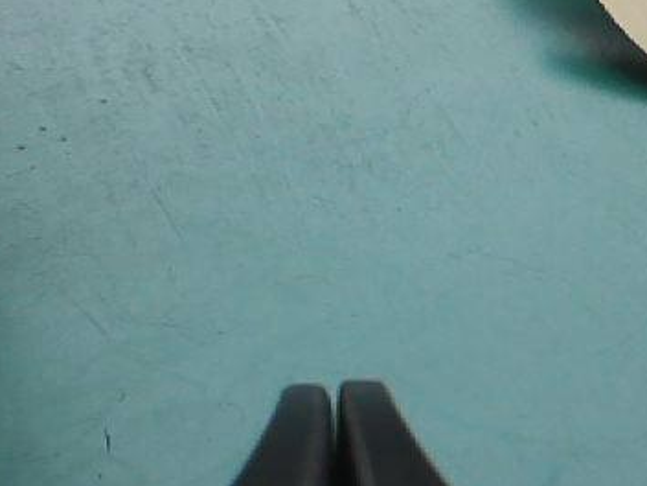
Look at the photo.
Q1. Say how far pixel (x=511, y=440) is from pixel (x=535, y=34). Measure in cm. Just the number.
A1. 24.3

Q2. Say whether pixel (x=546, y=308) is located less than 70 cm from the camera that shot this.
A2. yes

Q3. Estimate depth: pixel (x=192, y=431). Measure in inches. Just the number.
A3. 11.9

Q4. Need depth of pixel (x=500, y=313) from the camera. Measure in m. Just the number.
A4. 0.352

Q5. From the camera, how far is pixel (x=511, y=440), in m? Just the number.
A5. 0.317

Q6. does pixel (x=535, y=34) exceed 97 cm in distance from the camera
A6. no

